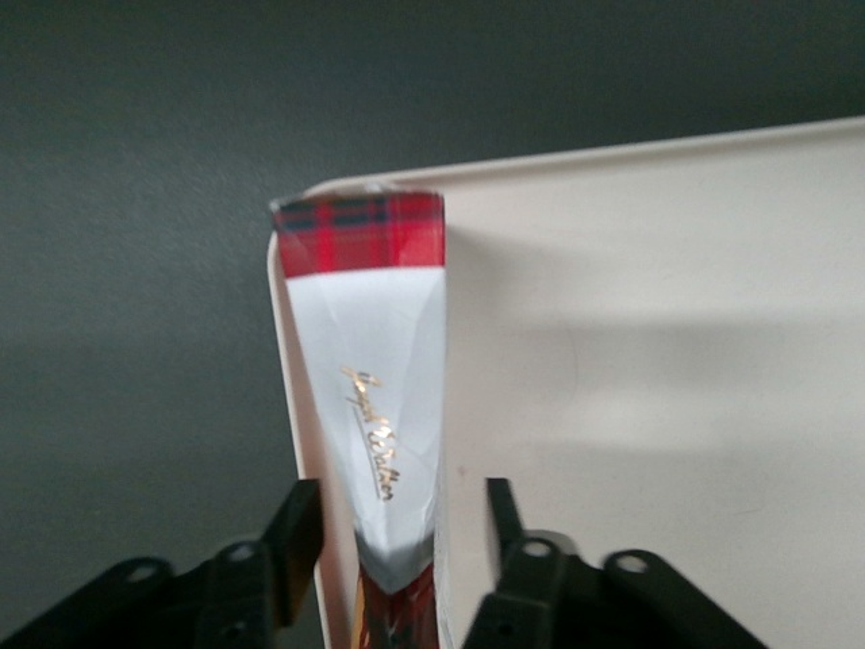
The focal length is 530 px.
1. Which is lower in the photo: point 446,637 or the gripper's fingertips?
Point 446,637 is lower in the photo.
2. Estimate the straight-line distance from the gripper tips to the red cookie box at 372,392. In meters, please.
0.046 m away.
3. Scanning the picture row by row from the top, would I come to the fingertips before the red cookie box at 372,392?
No.
